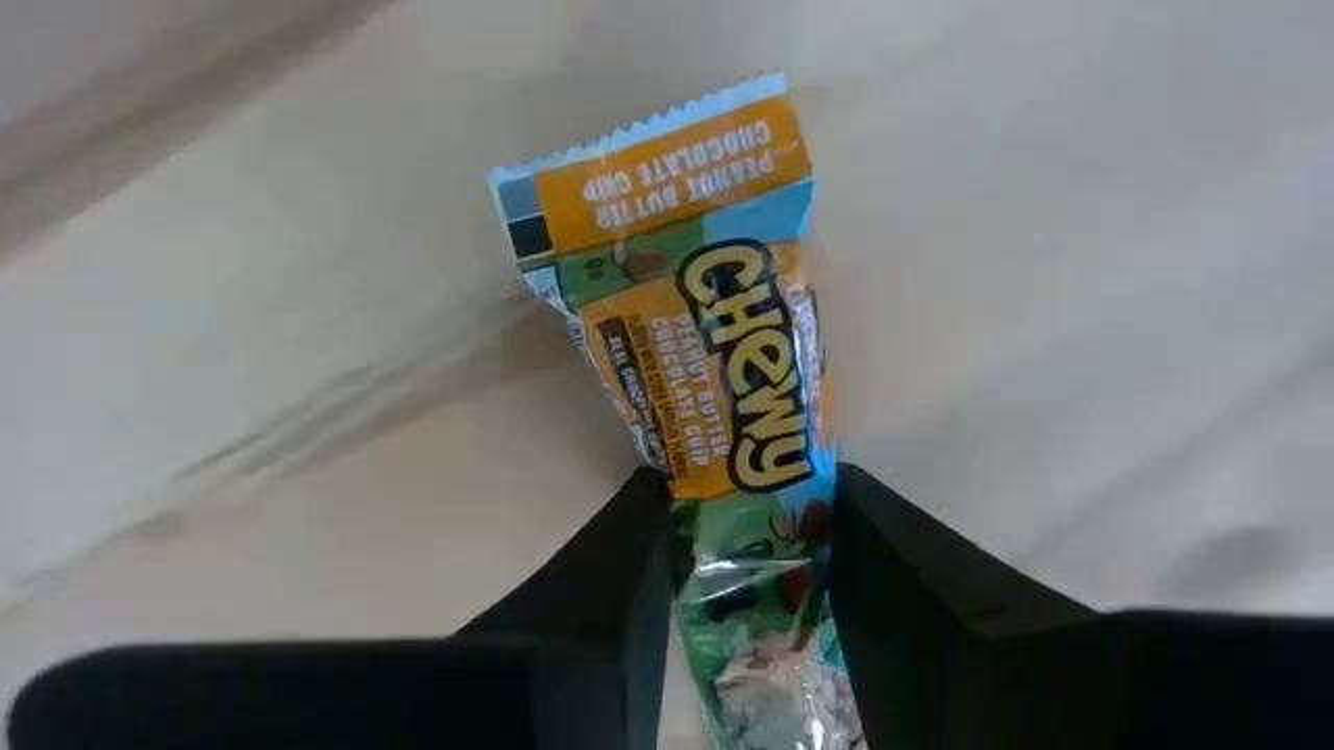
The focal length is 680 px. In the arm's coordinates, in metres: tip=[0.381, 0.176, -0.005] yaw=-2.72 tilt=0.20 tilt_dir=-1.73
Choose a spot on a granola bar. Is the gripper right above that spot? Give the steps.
Granola bar: at (699, 355)
Going straight down, the gripper lands at: (744, 493)
Offset right in the image ≈ -0.010 m
Offset up in the image ≈ 0.025 m
Image right, in the arm's axes = (cos(yaw), sin(yaw)) = (cos(-2.72), sin(-2.72)) = (-0.912, -0.409)
Image up, in the arm's axes = (-sin(yaw), cos(yaw)) = (0.409, -0.912)
Move = offset right × image right + offset up × image up = -0.010 × (-0.912, -0.409) + 0.025 × (0.409, -0.912) = (0.019, -0.019) m
Target = tip + move = (0.381, 0.176) + (0.019, -0.019) = (0.400, 0.157) m
Distance to move = √(0.019² + (-0.019)²) = 0.027 m
Lined up (within 0.02 m)? 0.027 ≥ 0.02, so no
